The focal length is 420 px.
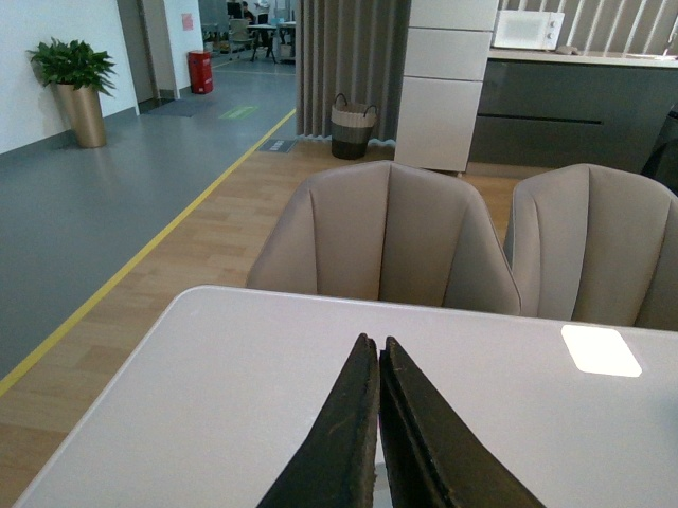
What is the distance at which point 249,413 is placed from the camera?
0.517 metres

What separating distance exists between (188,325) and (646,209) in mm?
885

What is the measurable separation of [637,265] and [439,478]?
984mm

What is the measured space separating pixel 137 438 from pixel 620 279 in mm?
911

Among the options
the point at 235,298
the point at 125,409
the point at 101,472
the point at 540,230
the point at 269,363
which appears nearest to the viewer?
the point at 101,472

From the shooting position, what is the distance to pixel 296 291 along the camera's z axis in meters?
0.802

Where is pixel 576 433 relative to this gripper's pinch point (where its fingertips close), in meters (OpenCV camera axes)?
(0.279, 0.188, 0.405)

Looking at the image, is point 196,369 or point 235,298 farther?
point 235,298

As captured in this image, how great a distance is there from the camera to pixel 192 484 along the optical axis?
0.437m

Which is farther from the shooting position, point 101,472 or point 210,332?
point 210,332

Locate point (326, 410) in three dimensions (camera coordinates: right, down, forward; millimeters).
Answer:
(-2, 26, 73)

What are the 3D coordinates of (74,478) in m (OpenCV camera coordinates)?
(-0.277, 0.230, 0.439)

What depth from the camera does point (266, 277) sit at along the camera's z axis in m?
0.766

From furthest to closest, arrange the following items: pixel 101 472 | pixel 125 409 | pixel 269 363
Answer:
pixel 269 363, pixel 125 409, pixel 101 472

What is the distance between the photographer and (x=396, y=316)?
2.244 ft

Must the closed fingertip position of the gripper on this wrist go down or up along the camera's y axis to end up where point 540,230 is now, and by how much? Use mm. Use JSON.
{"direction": "up", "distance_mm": 79}

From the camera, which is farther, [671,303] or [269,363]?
[671,303]

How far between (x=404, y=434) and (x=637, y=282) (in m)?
0.989

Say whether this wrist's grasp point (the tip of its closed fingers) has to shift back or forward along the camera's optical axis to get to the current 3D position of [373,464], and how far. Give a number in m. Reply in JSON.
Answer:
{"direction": "back", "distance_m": 0.039}

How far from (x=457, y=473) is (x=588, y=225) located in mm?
936

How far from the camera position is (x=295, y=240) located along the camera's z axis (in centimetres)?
78.4

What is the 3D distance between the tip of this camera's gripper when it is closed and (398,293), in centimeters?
75.9

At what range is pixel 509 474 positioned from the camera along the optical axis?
0.063 m

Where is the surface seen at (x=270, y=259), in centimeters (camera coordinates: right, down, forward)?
(-12.4, 0.0, 77.3)

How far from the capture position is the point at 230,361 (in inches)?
23.27

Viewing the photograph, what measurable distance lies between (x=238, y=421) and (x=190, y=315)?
0.229 m

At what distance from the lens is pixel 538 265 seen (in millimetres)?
812
